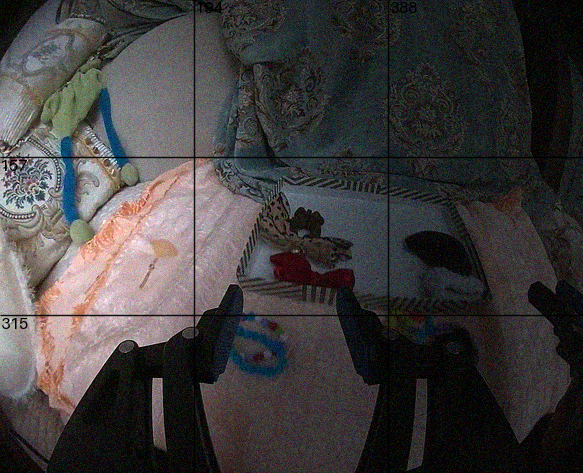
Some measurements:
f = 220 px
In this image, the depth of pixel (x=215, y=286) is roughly 273 mm.
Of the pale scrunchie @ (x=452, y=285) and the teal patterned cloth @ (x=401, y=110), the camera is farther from the teal patterned cloth.
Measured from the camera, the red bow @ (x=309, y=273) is 263 mm away.
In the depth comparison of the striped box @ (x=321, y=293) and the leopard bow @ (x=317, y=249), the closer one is the striped box.
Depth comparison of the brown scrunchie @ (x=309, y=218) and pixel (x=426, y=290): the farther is the brown scrunchie @ (x=309, y=218).
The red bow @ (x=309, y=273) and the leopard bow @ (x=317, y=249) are 41 mm apart.
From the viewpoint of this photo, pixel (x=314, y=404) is 166 mm away.
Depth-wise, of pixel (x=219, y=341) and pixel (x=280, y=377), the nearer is pixel (x=219, y=341).
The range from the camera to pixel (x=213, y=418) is 154 mm.
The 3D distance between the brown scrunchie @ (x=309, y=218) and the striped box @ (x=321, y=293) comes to 139 mm.
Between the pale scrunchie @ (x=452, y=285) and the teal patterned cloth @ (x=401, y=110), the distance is 363 mm.
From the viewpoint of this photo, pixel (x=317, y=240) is 298 mm away.
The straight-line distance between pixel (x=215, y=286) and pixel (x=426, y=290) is 275 mm.
